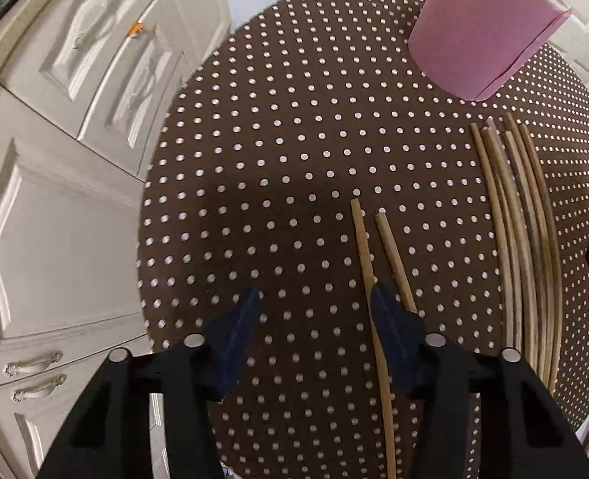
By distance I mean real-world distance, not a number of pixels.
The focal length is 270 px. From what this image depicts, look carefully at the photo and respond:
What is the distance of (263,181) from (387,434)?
0.168m

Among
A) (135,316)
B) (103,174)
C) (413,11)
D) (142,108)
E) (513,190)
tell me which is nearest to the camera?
(513,190)

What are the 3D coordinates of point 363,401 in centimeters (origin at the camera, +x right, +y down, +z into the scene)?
(3.7, 9.3, 12.9)

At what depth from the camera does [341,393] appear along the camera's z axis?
0.425 feet

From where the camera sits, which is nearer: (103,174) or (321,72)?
(321,72)

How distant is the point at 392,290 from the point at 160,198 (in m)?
0.141

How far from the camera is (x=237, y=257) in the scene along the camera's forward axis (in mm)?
139

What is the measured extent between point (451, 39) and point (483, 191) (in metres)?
0.099

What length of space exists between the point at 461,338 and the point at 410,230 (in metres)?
0.074

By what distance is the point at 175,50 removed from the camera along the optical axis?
0.560 m

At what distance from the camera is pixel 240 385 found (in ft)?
0.432

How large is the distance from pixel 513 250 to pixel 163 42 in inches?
31.05

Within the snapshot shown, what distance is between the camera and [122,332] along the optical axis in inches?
21.26

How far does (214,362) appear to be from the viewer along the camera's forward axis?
0.249 feet

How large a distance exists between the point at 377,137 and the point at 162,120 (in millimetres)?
677

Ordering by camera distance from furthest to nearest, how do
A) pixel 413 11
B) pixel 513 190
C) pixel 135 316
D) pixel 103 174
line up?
pixel 135 316, pixel 103 174, pixel 413 11, pixel 513 190

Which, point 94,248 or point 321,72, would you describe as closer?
point 321,72

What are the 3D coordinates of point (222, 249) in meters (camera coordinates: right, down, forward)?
(-0.038, 0.006, 0.139)

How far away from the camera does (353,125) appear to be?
0.145 m

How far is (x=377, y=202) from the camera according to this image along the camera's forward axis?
5.50 inches

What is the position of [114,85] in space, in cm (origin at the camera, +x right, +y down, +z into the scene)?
(-37.3, -29.7, 38.4)

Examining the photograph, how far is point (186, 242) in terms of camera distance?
140 millimetres

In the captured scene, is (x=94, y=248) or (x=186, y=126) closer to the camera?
(x=186, y=126)
